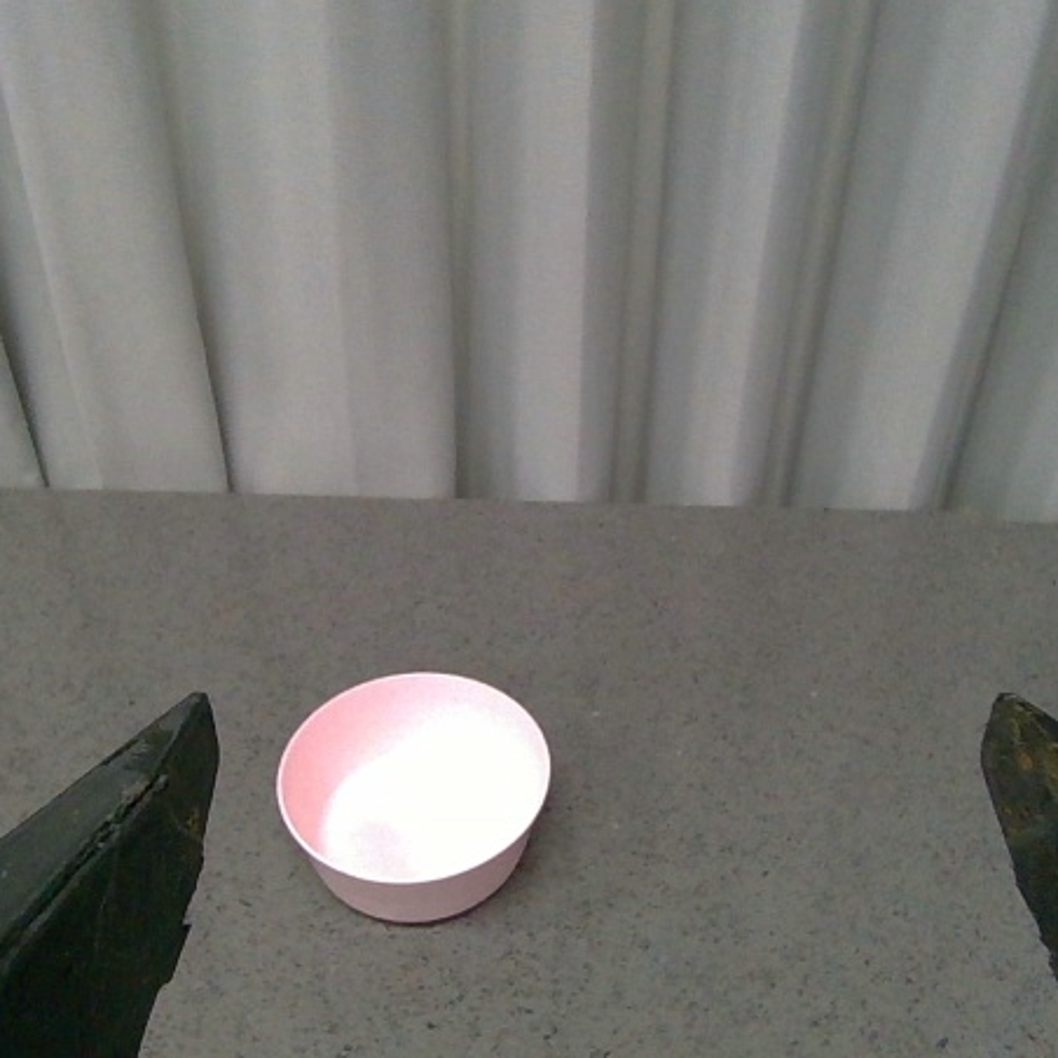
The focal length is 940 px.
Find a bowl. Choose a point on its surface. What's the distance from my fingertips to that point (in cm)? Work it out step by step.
Where the fingertips would meet: pixel (579, 717), depth ≈ 10.0 cm
Bowl: pixel (417, 792), depth ≈ 46.3 cm
Forward = object depth - fingertip depth = 46.3 - 10.0 = 36.3 cm
Right of the fingertips ≈ -5.2 cm
Down from the fingertips ≈ 11.9 cm
Straight-line distance = sqrt(forward^2 + right^2 + down^2) = sqrt(36.3^2 + (-5.2)^2 + 11.9^2) = 38.6 cm
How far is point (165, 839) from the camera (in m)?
0.086
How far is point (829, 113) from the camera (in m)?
0.606
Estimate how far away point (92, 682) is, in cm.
53.6
